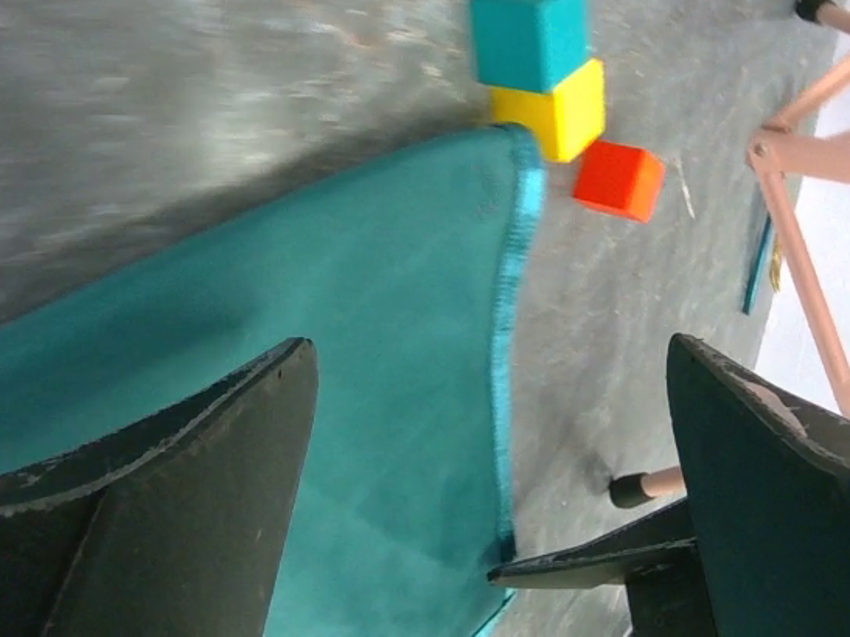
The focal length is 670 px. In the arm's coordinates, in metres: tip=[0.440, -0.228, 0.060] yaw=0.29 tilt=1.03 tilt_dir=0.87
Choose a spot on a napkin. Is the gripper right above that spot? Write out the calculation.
Napkin: pixel (341, 295)
Where the gripper would land: (341, 298)
Error right in the image ≈ 0.000 m
Error up in the image ≈ 0.000 m
Image right, in the arm's axes = (cos(yaw), sin(yaw)) = (cos(0.29), sin(0.29)) = (0.958, 0.286)
Image up, in the arm's axes = (-sin(yaw), cos(yaw)) = (-0.286, 0.958)
Move = error right × image right + error up × image up = 0.000 × (0.958, 0.286) + 0.000 × (-0.286, 0.958) = (0.000, 0.000) m
New position = tip + move = (0.440, -0.228) + (0.000, 0.000) = (0.440, -0.228) m
Length of the move = √(0.000² + 0.000²) = 0.000 m
Lined up (within 0.02 m)? 0.000 < 0.02, so yes
